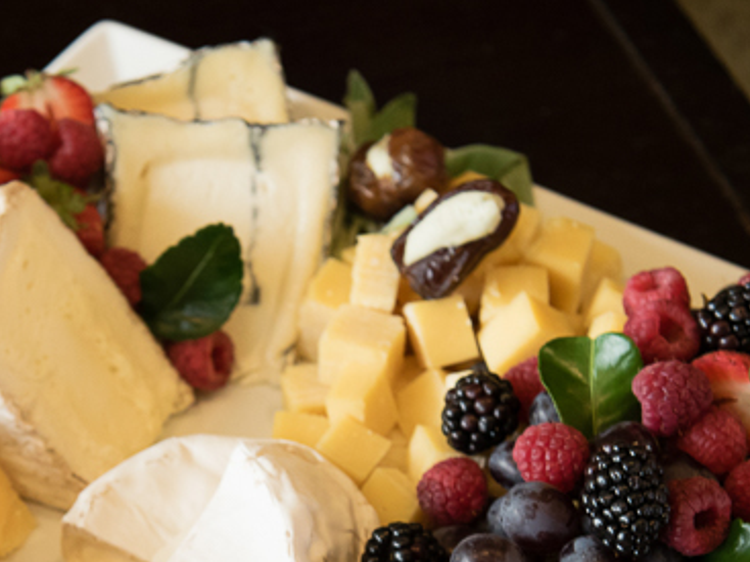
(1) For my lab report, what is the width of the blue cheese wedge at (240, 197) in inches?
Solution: Approximately 3.0 inches
